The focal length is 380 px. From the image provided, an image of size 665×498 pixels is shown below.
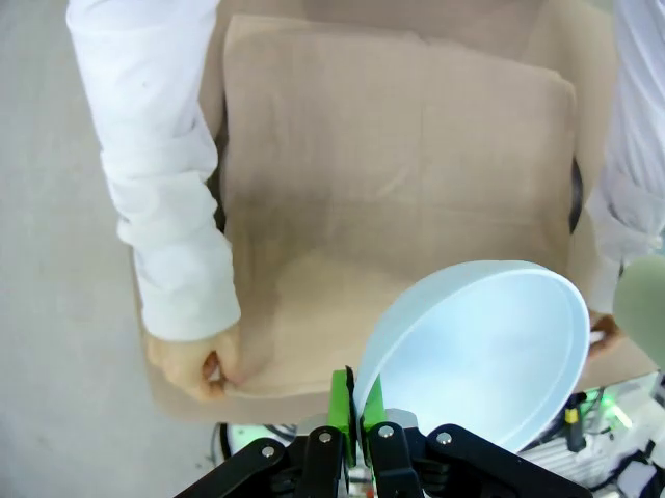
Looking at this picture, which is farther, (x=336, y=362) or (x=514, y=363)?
(x=336, y=362)

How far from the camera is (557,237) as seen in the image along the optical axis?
46.9 centimetres

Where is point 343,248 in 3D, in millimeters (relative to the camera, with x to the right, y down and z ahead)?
(19, -9, 402)

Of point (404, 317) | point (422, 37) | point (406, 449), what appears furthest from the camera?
point (422, 37)

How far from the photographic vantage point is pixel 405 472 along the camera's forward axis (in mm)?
82

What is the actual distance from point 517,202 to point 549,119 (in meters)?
0.128

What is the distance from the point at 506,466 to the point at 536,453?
0.812m

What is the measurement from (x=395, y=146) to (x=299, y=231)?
136 millimetres

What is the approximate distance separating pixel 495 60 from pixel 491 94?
0.048 meters

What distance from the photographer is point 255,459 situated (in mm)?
92

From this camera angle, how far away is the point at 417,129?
0.384 metres

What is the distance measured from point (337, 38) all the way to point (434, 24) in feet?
0.400

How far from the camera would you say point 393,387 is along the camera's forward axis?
16.2 centimetres

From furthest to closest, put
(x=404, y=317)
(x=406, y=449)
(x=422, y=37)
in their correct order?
(x=422, y=37), (x=404, y=317), (x=406, y=449)

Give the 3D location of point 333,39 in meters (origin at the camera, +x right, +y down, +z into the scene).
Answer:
(0.007, -0.223, 0.344)

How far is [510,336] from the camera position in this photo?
6.14 inches

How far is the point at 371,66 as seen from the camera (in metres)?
0.359

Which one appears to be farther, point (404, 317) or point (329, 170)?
point (329, 170)

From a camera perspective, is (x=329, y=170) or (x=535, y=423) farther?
(x=329, y=170)

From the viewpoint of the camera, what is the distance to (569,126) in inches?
17.06

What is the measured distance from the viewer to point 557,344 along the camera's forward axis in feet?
0.500

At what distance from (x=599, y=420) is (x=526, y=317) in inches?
33.17

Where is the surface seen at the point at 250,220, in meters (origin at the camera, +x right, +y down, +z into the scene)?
(-0.077, -0.038, 0.379)
